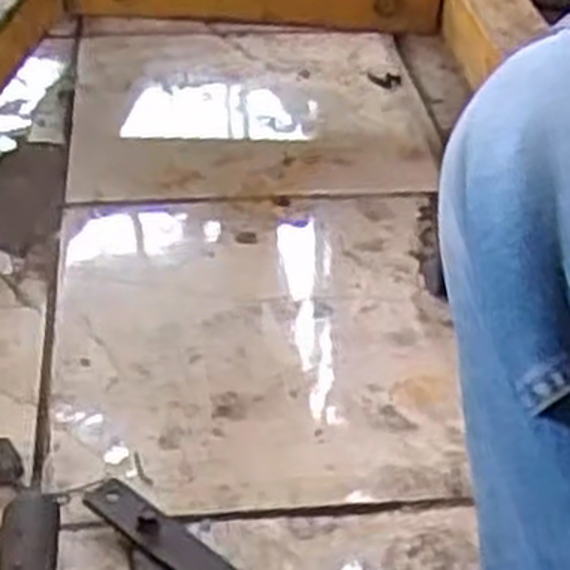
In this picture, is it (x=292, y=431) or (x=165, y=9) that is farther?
(x=165, y=9)

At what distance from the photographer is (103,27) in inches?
54.15

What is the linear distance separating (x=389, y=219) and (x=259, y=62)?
1.242 ft

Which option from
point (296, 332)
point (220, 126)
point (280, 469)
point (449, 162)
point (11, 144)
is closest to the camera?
point (449, 162)

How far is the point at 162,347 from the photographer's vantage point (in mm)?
957

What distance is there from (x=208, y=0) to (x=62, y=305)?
0.41 metres

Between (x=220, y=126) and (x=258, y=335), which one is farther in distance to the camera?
(x=220, y=126)

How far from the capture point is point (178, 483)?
831 mm

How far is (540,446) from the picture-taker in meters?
0.46

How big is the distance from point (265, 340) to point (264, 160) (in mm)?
297

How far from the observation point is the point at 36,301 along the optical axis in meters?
1.00

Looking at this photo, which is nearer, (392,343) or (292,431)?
(292,431)

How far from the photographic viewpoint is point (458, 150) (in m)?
0.47

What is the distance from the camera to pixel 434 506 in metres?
0.83

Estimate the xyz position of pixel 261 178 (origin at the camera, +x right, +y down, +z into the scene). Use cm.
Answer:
(-2.4, -10.9, 116.8)

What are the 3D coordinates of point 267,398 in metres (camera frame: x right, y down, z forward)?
(-0.014, 0.087, 0.904)

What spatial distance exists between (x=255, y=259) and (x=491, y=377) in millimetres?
590

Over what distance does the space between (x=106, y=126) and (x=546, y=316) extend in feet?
3.04

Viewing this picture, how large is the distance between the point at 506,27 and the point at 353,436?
1.504 feet

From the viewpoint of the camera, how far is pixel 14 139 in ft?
3.97

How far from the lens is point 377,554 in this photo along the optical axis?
2.606ft

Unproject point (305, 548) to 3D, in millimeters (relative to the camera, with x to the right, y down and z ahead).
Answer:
(14, 177, 798)

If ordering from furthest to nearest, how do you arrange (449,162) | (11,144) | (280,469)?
(11,144) → (280,469) → (449,162)
